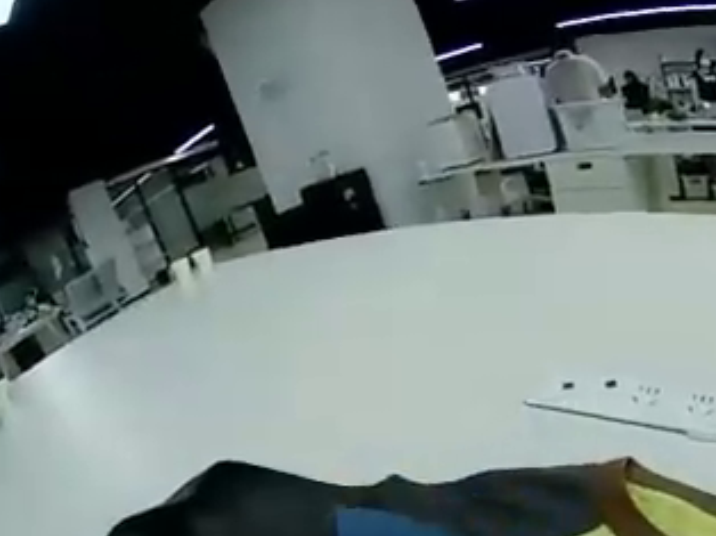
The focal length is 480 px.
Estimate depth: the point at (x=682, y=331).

It's roughly 35.5 centimetres from the lens.

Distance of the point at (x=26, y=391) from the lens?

Somewhere near 100.8 centimetres.

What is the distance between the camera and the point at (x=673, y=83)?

About 419.7 centimetres from the camera.

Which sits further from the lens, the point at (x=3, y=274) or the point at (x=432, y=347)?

The more distant is the point at (x=3, y=274).

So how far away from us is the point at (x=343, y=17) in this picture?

I'd say 251.9 centimetres.

